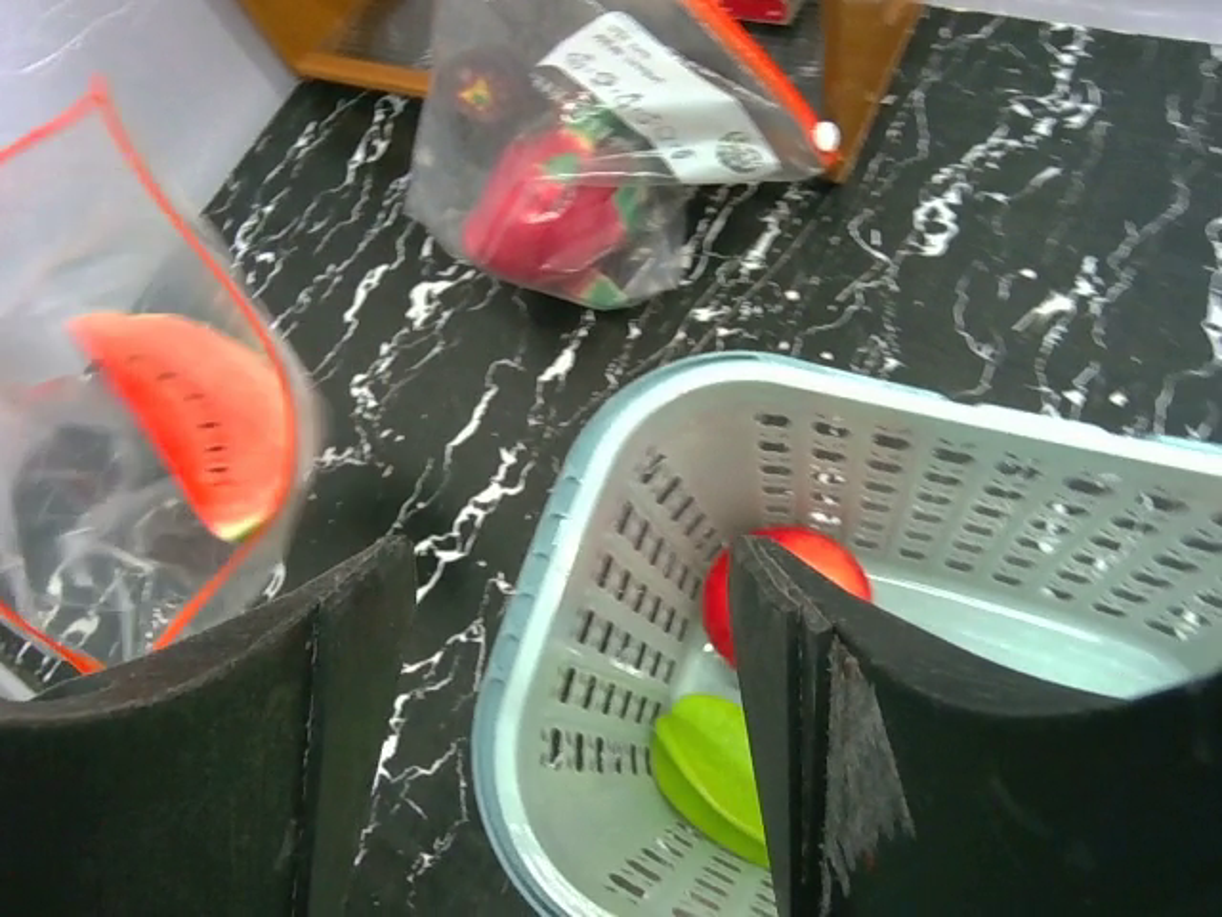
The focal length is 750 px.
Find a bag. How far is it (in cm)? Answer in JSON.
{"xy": [575, 123], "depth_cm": 41.0}
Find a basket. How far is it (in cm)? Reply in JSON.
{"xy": [1054, 545], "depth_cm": 30.6}
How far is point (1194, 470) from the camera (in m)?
0.227
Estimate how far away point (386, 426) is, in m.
0.510
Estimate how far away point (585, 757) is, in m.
0.290
